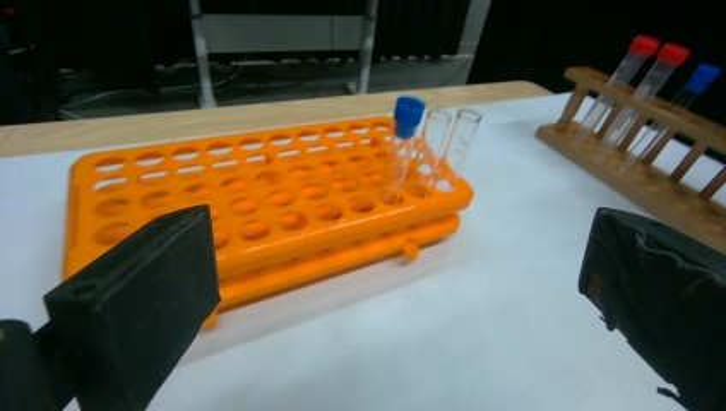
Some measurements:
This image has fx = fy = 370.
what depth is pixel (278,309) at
22.7 cm or so.
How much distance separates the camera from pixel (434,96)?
Depth: 56.3 cm.
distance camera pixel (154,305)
About 6.7 cm.
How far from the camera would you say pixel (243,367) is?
Pixel (243,367) sits about 19.7 cm away.
